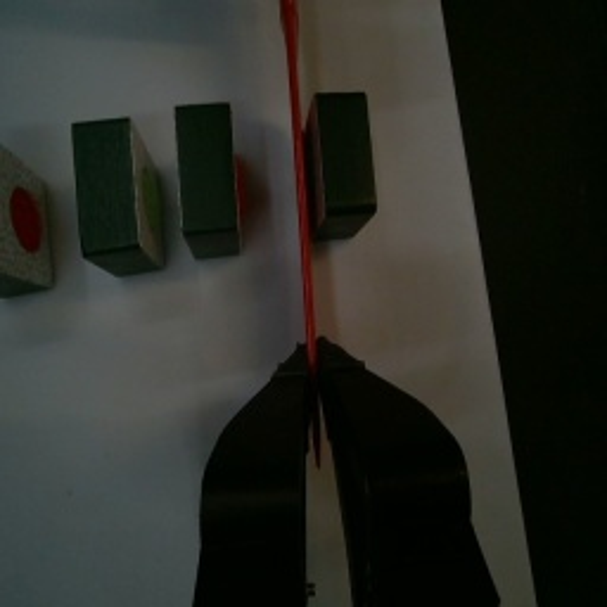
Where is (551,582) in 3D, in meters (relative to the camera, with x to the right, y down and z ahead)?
(0.108, 0.091, 0.159)

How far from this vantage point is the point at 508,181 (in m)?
0.172

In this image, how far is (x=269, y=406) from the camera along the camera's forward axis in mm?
94

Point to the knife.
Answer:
(302, 190)

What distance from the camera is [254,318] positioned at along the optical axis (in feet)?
0.506

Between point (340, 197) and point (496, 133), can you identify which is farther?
point (496, 133)

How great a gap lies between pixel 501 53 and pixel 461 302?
95mm

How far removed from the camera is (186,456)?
0.147 metres

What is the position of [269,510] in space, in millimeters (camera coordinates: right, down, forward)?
(-7, 30, 70)

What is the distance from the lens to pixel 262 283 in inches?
6.11

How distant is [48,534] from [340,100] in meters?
0.165

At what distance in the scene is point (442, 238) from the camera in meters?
0.168

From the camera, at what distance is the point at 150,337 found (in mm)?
150

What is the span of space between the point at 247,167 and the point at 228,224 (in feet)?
0.164

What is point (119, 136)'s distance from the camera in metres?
0.113

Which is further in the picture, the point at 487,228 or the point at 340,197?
the point at 487,228

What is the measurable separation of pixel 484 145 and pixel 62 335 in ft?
0.648
